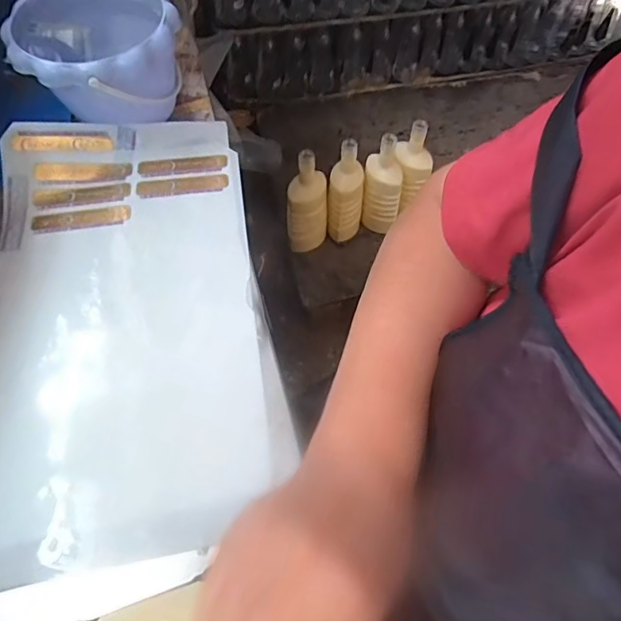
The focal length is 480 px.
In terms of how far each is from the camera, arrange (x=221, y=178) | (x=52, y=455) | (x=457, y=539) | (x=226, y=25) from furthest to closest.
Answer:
(x=226, y=25), (x=221, y=178), (x=52, y=455), (x=457, y=539)

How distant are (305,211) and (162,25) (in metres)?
0.528

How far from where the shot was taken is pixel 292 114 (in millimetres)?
1249

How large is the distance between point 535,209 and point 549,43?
157.0cm

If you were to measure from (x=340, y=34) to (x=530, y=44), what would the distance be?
65.4 centimetres

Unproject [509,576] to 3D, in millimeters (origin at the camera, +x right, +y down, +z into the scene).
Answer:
(91, 119, 220)

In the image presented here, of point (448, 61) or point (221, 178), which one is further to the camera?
point (448, 61)

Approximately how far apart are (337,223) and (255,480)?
724 mm

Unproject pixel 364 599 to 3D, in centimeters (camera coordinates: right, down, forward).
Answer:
(2.2, 11.1, 19.4)

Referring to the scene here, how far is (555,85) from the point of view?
136.6 centimetres

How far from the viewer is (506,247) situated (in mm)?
268

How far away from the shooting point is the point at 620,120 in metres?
0.185

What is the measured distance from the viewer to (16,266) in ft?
1.598

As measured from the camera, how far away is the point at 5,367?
455 millimetres

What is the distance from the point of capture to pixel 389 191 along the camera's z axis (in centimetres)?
99.4

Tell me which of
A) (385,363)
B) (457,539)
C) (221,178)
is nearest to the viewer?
(457,539)

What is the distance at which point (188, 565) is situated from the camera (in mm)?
370

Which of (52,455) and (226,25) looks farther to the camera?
(226,25)

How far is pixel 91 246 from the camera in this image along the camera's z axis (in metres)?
0.495

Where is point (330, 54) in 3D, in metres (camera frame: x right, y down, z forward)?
(0.056, -0.693, 1.256)

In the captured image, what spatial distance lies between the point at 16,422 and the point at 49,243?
0.556 ft

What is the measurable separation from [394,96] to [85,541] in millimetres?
1307

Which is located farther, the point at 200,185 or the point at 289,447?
the point at 200,185
